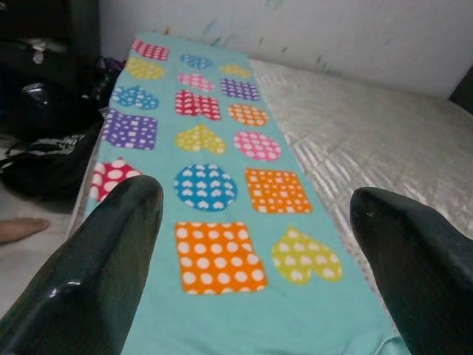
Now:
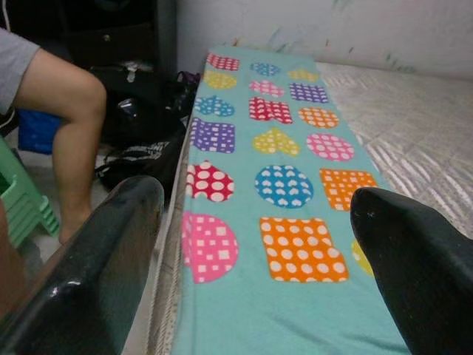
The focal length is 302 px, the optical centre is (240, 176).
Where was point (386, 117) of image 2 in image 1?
[313, 118]
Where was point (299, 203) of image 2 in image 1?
[221, 206]
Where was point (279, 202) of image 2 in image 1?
[199, 205]
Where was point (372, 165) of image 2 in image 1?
[298, 165]
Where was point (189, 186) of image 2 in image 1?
[94, 188]
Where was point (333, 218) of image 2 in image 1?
[256, 221]
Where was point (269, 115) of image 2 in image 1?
[196, 110]
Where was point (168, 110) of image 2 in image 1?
[85, 99]
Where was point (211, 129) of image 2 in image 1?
[130, 122]
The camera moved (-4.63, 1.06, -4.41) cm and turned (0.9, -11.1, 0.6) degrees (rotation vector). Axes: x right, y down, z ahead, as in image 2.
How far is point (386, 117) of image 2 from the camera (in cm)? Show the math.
Same point in image 1: (313, 118)
Lens distortion: small
Corrected for the turn = (313, 118) rotated by (-0.9, 11.1, -0.6) degrees = (378, 118)
Disparity in x = 378 − 386 = -8 px, too small to triangulate
Depth ≈ 103.7 cm
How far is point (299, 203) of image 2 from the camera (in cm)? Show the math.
Same point in image 1: (221, 206)
Lens distortion: small
Corrected for the turn = (221, 206) rotated by (-0.9, 11.1, -0.6) degrees = (280, 211)
Disparity in x = 280 − 299 = -19 px
Pixels from centre = 280 − 240 = 40 px
Depth = (focal length × move right − pixels from centre × move ahead) / disparity = (302 × (-4.63) − 40 × (-4.41)) / (-19) = (-1398.26 − (-176.4)) / (-19) = -1221.86 / (-19) = 64.3 cm
